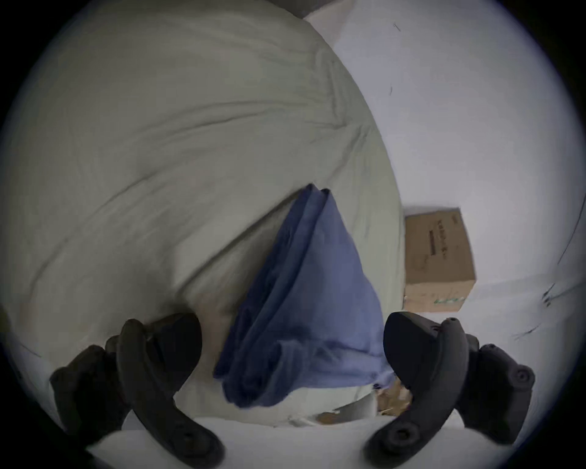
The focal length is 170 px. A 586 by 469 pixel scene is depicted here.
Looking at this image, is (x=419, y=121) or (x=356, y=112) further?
(x=419, y=121)

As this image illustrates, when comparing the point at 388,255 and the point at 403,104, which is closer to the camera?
the point at 388,255

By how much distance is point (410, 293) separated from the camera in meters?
0.935

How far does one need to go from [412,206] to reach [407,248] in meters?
0.345

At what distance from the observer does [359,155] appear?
30.5 cm

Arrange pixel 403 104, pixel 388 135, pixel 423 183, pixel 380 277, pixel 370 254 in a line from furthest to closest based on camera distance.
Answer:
pixel 423 183 > pixel 388 135 > pixel 403 104 > pixel 380 277 > pixel 370 254

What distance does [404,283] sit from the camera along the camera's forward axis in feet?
2.922

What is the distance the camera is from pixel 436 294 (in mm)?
832

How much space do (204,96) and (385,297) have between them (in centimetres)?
51.3

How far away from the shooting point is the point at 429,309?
3.209 ft

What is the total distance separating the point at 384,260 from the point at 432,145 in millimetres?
914

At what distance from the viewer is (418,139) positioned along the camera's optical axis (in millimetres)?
747

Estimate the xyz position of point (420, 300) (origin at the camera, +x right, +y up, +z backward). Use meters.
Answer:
(0.886, -0.455, -0.948)

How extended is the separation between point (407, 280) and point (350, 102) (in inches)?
39.23

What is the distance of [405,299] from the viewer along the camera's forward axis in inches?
40.01

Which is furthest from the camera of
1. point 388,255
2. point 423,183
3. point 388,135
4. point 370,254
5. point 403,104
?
point 423,183

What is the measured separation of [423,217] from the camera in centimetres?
109.3

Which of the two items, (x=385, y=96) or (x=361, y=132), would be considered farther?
(x=385, y=96)

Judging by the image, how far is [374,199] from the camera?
358mm

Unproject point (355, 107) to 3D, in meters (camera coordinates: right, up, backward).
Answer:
(0.175, 0.361, -0.382)

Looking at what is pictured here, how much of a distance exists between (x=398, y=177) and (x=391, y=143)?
25.7 cm

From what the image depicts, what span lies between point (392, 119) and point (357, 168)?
0.833 m

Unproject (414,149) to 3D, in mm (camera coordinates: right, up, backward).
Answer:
(743, 522, -806)
